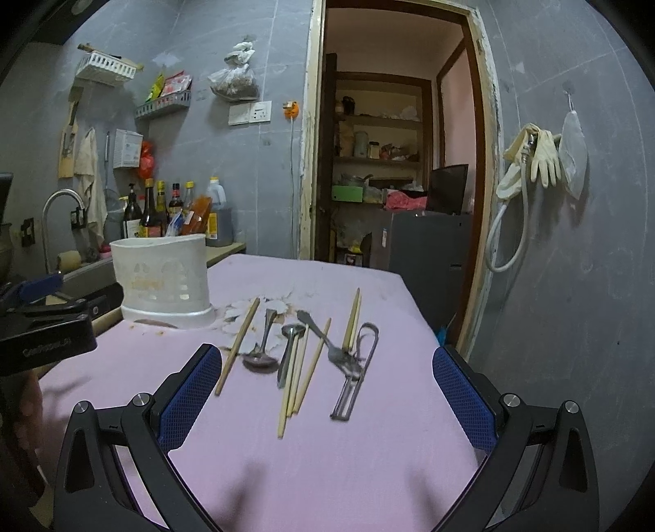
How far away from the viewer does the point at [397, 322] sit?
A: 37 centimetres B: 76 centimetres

A

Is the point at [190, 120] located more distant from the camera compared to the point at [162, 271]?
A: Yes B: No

A

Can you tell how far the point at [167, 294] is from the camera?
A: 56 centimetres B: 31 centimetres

B

